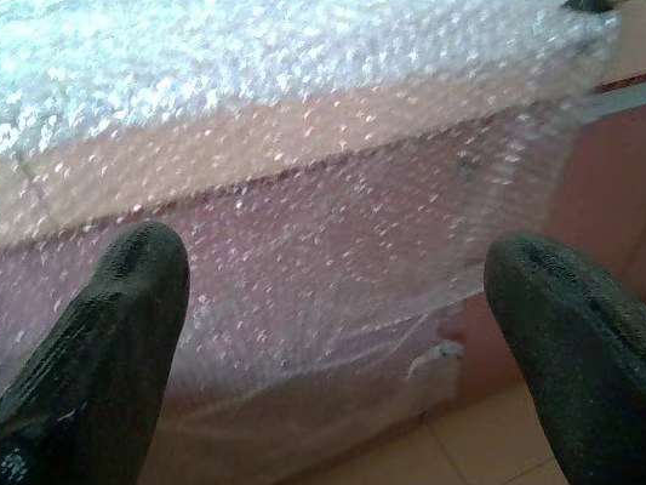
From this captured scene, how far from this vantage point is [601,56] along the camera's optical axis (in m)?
0.306

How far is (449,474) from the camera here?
79.7 cm

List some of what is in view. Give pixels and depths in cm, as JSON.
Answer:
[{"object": "bubble wrap", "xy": [287, 133], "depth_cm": 26.3}]

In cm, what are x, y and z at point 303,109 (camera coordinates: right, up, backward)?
(-1.0, 6.9, -25.6)

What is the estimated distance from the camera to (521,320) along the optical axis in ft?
0.292

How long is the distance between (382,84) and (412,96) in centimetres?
2.3

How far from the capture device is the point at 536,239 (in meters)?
0.092

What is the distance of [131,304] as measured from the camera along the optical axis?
72 millimetres

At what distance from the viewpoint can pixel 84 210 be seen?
0.803 ft

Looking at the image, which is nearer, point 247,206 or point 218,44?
point 218,44

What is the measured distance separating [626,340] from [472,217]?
0.323m

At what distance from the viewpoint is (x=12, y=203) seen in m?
0.228

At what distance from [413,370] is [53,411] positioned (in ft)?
1.771

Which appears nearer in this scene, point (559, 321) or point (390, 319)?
point (559, 321)

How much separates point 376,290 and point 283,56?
0.212 metres

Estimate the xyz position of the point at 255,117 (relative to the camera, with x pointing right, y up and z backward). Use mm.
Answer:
(-34, 63, -247)

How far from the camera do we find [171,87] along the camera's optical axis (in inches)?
8.81

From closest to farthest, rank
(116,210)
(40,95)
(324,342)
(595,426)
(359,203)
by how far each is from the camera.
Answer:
(595,426)
(40,95)
(116,210)
(359,203)
(324,342)
